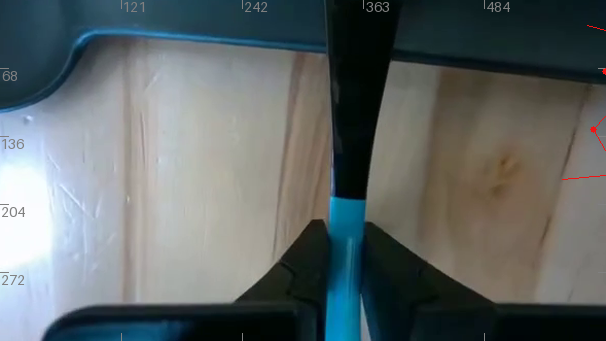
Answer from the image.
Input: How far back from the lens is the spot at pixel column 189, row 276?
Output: Depth: 12.2 centimeters.
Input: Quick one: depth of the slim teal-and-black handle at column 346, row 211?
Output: Estimated at 8.9 centimeters.
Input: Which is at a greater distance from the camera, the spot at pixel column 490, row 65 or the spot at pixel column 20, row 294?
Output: The more distant is the spot at pixel column 20, row 294.
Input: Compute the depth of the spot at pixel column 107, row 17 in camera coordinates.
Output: It's about 9.6 centimeters away.
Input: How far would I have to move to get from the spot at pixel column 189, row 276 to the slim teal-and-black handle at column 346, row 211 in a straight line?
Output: Roughly 6.9 centimeters.
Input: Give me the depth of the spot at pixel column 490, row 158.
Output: Looks like 9.7 centimeters.
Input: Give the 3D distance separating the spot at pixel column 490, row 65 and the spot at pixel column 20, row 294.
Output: 18.9 centimeters or so.
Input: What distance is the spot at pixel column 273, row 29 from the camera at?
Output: I'd estimate 8.9 centimeters.
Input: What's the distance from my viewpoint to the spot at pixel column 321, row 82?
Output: Approximately 10.0 centimeters.
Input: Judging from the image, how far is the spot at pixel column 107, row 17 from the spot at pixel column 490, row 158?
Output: Close to 11.8 centimeters.
